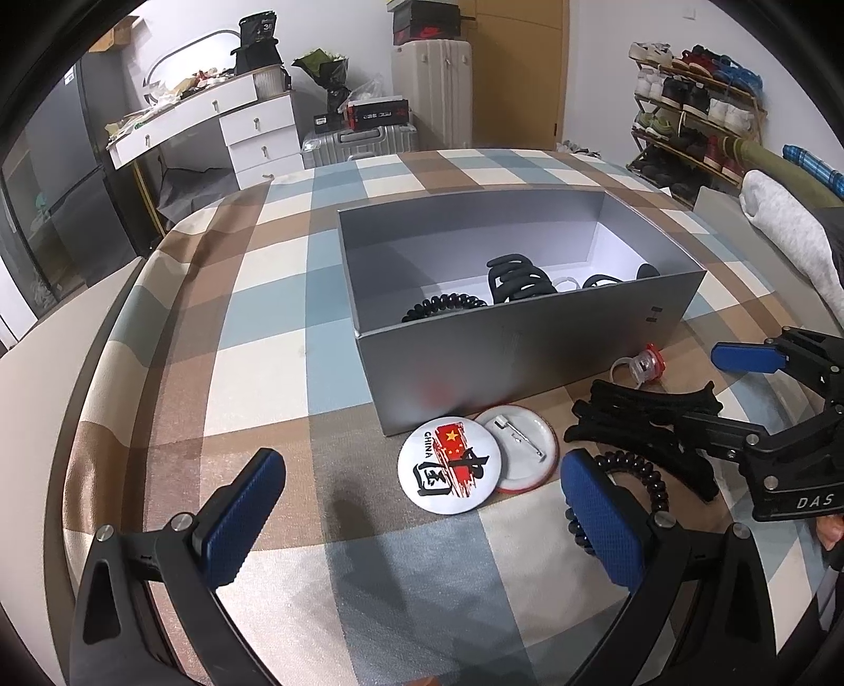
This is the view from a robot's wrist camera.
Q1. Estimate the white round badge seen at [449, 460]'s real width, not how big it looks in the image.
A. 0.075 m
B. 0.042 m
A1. B. 0.042 m

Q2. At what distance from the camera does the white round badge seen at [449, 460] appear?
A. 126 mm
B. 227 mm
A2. A. 126 mm

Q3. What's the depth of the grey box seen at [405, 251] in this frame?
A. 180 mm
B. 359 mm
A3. A. 180 mm

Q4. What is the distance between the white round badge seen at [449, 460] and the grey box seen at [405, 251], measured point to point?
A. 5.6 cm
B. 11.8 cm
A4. B. 11.8 cm

